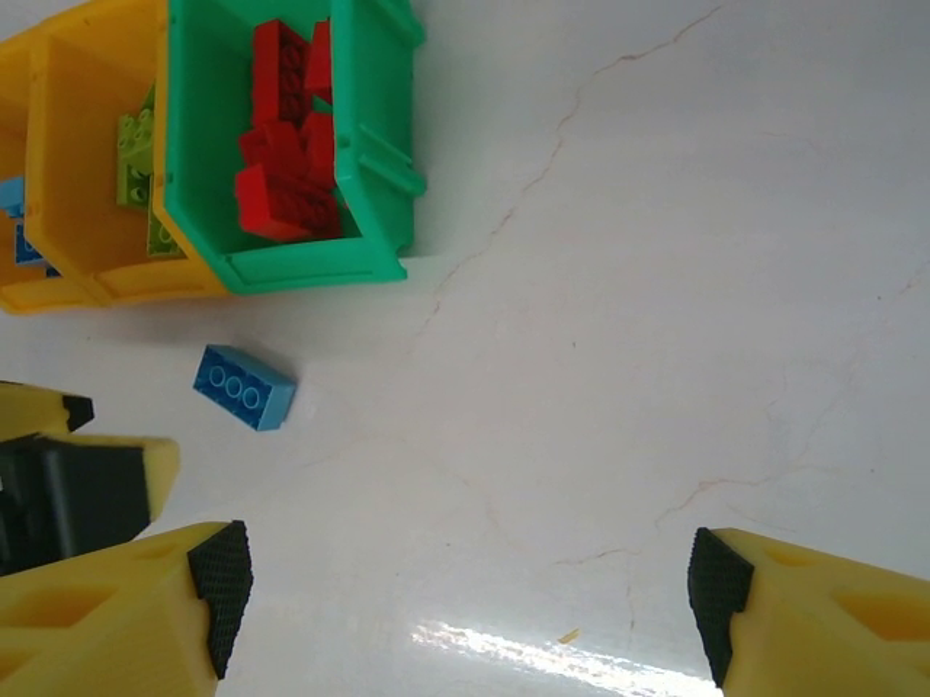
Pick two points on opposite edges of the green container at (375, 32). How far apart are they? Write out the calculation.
Physical size ~ 13.0 cm
Opposite edges: (167, 146), (410, 146)
Apparent size = 410 - 167 = 243 px
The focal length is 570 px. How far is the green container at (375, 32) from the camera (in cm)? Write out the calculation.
Distance from the camera = focal length * physical size / apparent size = 570 * 13.0 / 243 = 30.5 cm
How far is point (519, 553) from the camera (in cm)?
29.6
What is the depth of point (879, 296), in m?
0.235
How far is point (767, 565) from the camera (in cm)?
7.4
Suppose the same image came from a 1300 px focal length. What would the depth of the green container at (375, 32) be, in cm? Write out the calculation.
Distance from the camera = focal length * physical size / apparent size = 1300 * 13.0 / 243 = 69.5 cm
